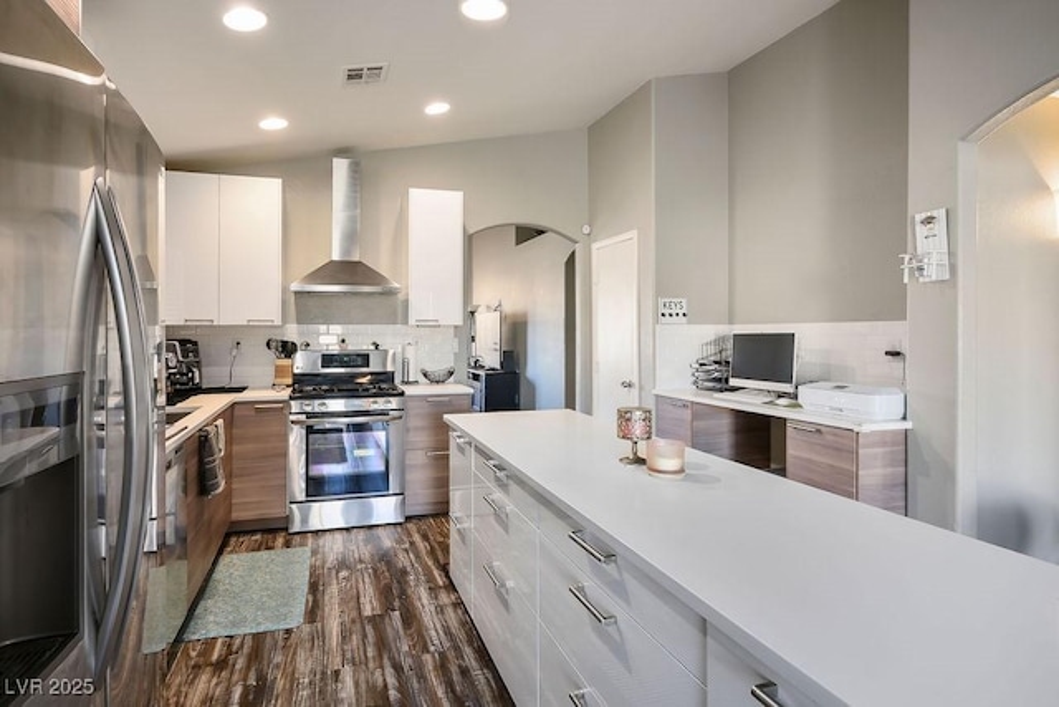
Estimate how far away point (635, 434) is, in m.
1.897
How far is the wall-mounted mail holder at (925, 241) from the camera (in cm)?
285.2
